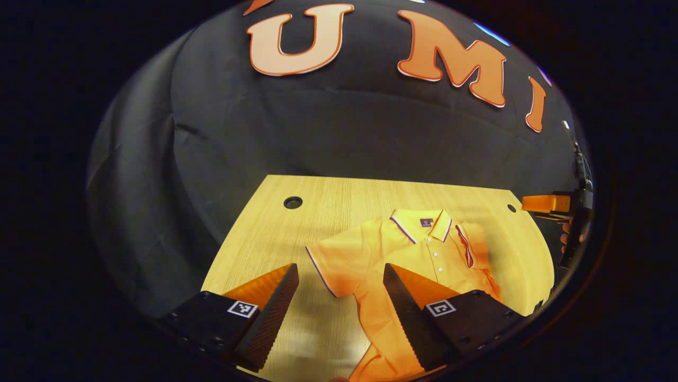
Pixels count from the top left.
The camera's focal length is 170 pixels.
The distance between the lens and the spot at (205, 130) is 36.2 cm.
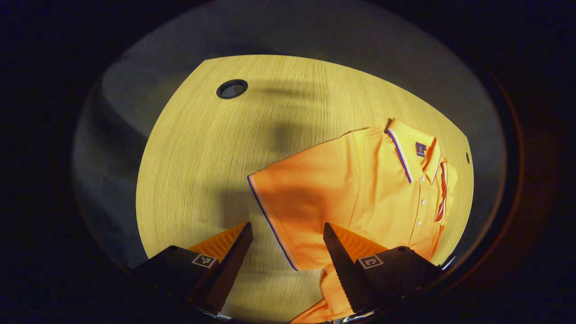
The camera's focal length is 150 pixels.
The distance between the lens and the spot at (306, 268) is 12.9 cm.
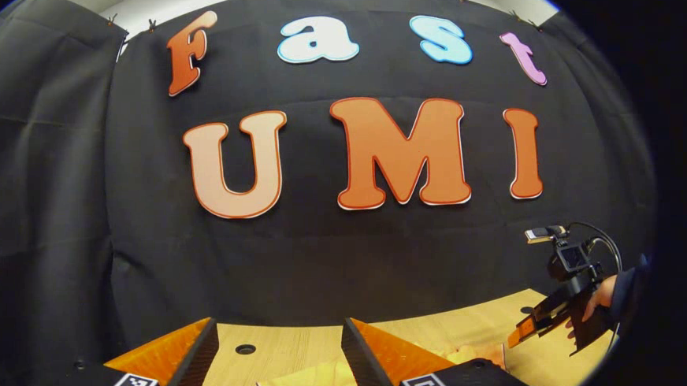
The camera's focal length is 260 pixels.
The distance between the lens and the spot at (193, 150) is 62.7 cm.
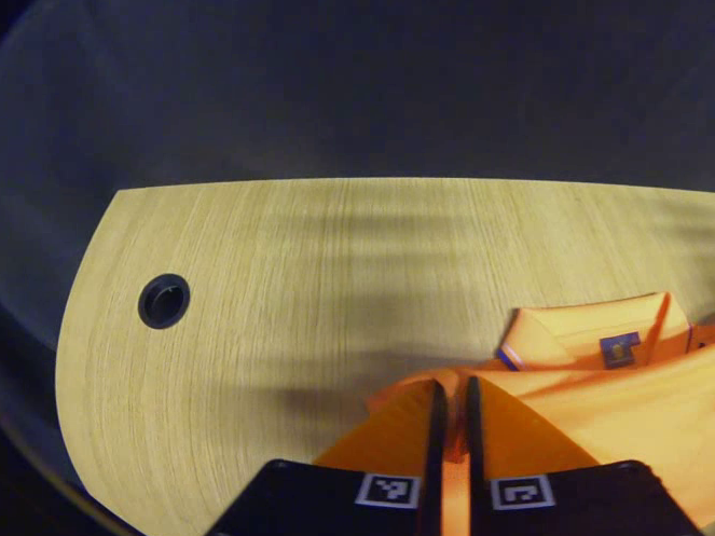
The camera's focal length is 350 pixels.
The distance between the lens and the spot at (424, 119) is 25.0 cm.
